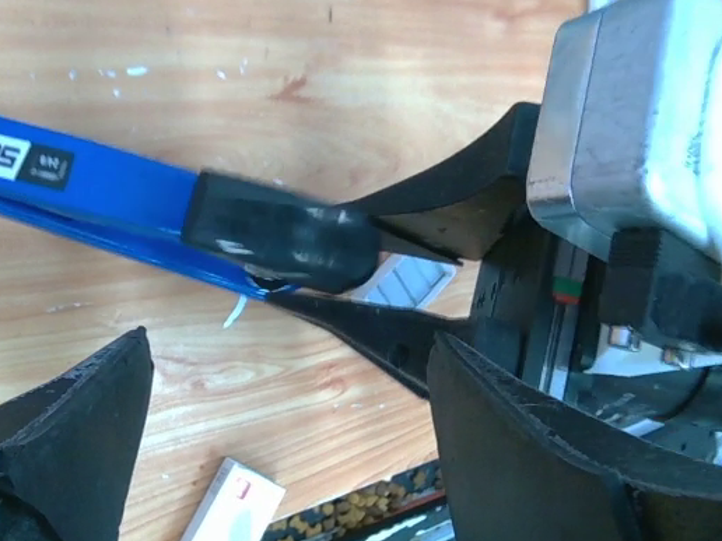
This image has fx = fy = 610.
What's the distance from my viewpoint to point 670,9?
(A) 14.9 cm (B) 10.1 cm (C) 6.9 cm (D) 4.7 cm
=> (B) 10.1 cm
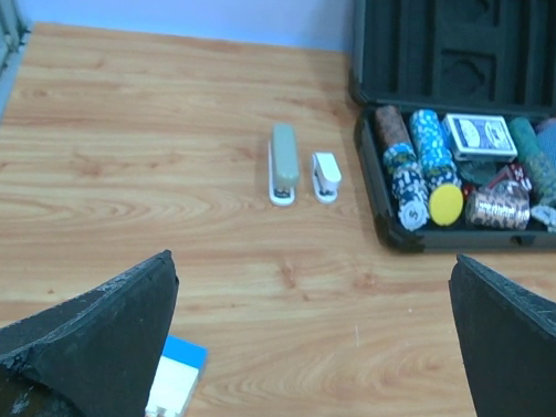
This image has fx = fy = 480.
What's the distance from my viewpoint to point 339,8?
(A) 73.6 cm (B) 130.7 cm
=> (A) 73.6 cm
